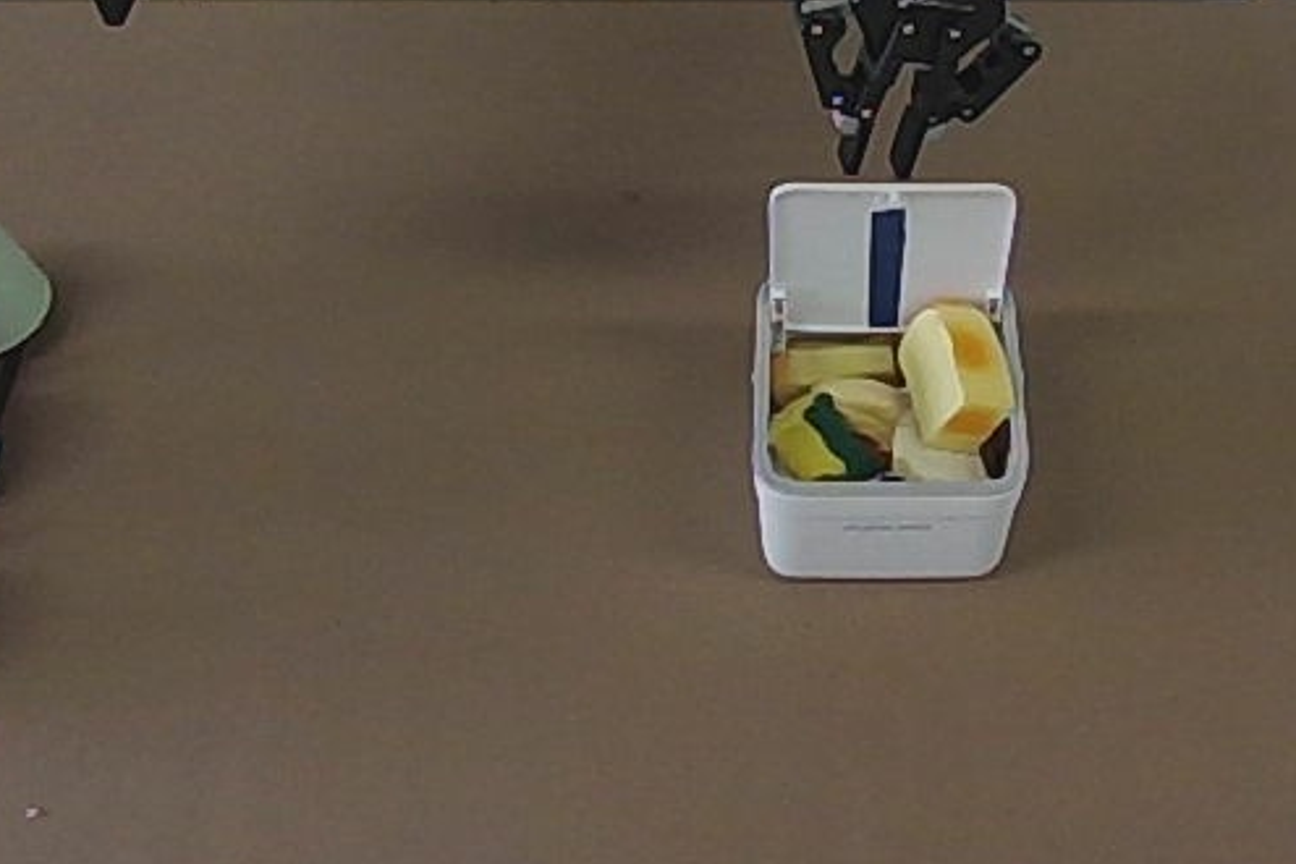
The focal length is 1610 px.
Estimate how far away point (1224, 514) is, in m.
0.988
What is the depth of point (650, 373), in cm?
104.2
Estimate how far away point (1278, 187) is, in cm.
114.1
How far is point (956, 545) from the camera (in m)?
0.910
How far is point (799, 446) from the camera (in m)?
0.920
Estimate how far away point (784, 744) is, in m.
0.897
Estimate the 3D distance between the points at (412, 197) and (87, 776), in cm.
42.6
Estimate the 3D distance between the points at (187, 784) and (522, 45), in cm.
57.7
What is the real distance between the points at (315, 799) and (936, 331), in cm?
42.6
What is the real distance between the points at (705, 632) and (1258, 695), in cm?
31.9
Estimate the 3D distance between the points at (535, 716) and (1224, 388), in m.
0.476
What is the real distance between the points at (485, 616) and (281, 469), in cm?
16.8
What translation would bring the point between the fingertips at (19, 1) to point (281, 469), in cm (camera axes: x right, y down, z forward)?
1.9, 23.7, 27.8
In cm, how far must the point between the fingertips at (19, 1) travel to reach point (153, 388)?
37.0
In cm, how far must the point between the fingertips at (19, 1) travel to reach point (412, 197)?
41.6
